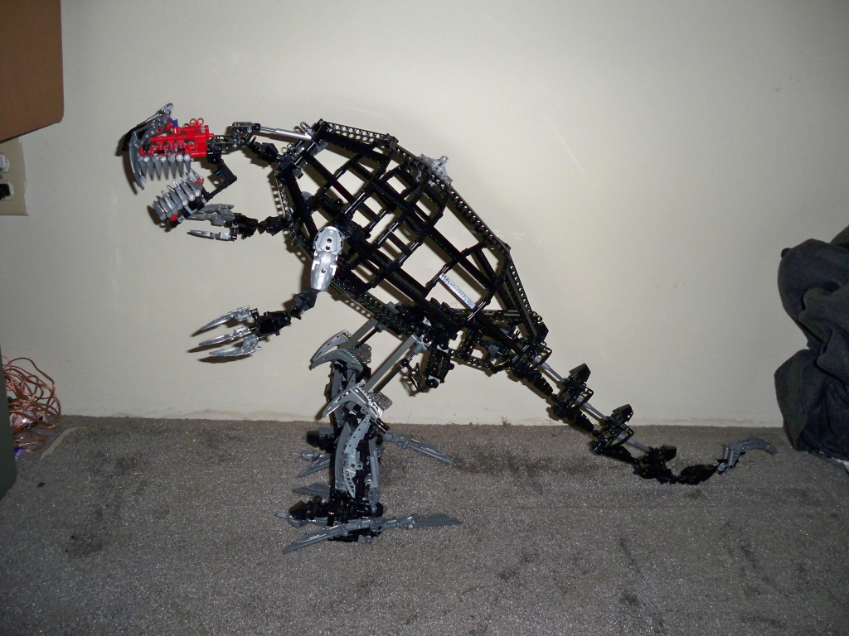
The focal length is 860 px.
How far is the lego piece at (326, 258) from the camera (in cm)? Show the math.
Endpoints: (331, 225), (321, 291)
True size ≈ 6.9 cm
Size in pixels = sqrt((331 - 321)^2 + (291 - 225)^2) = 67 px
Depth = focal length * true size / size in pixels = 860 * 6.9 / 67 = 88.6 cm
